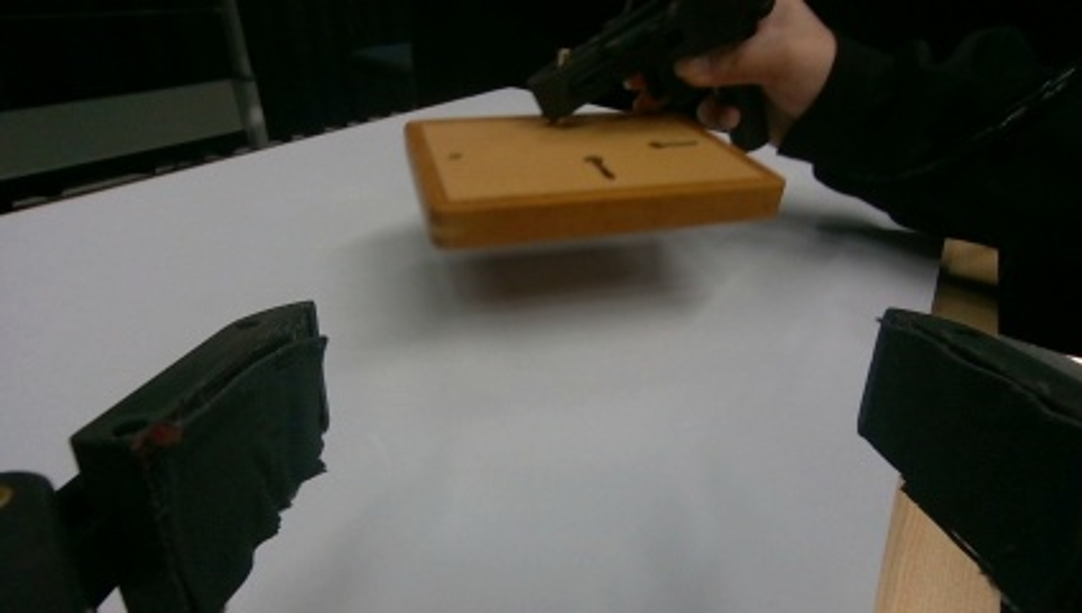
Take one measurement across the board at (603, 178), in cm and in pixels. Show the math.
True size ≈ 16.8 cm
Endpoints: (416, 185), (775, 172)
Size in pixels = √((775 − 416)² + (185 − 172)²) = 359 px
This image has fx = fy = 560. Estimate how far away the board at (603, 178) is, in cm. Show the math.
Distance from the camera = focal length × true size ÷ size in pixels = 560 × 16.8 ÷ 359 = 26.2 cm
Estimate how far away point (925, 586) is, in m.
0.174
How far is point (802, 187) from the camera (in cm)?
46.1
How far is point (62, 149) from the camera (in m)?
1.427
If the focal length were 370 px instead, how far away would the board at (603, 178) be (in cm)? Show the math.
Distance from the camera = focal length × true size ÷ size in pixels = 370 × 16.8 ÷ 359 = 17.3 cm
